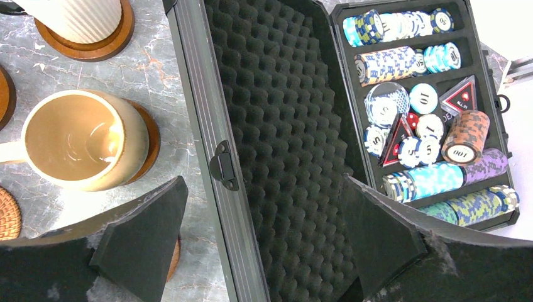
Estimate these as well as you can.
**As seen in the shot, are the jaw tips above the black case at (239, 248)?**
yes

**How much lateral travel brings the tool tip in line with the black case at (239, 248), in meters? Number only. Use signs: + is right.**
-0.016

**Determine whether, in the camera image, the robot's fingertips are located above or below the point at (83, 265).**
above

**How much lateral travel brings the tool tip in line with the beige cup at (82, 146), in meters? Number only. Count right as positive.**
-0.199

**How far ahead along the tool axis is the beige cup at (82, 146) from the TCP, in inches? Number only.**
4.3

